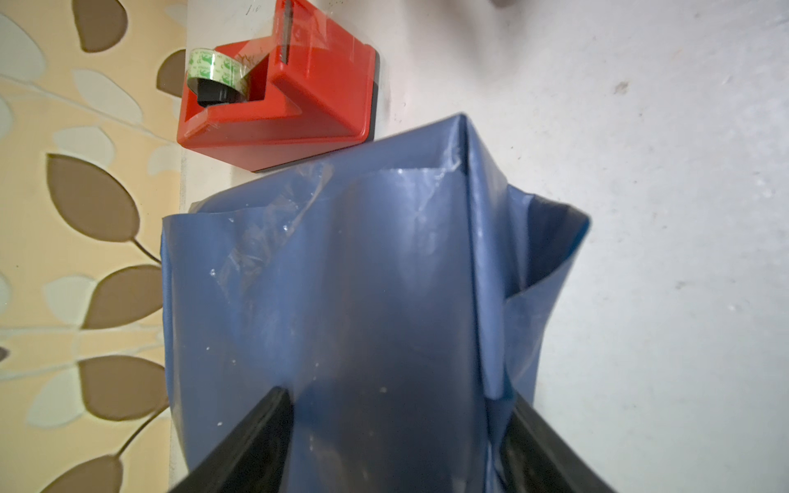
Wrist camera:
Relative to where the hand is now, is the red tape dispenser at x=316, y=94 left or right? left
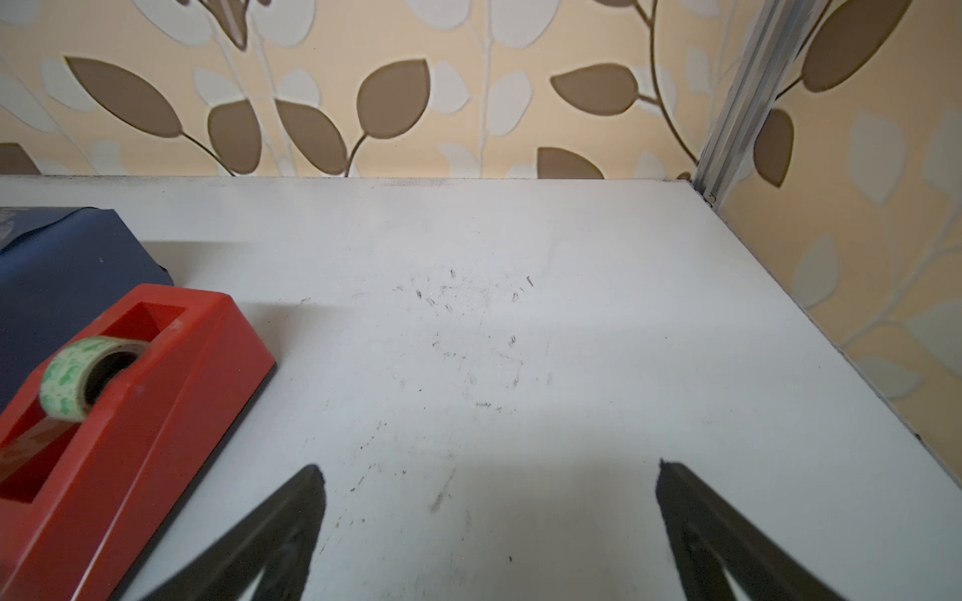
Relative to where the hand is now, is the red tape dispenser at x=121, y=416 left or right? left
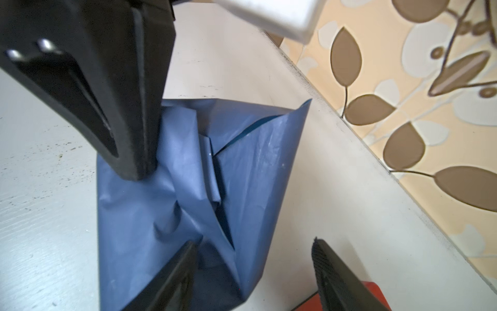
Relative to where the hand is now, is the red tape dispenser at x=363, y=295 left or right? right
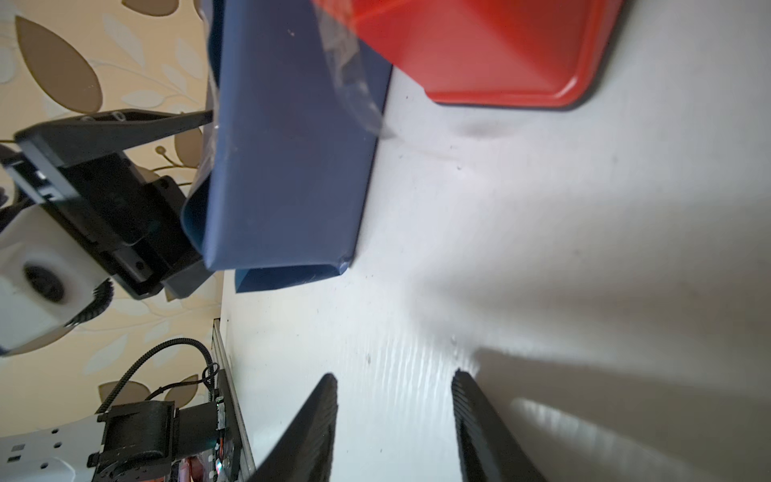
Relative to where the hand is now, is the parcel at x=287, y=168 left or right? left
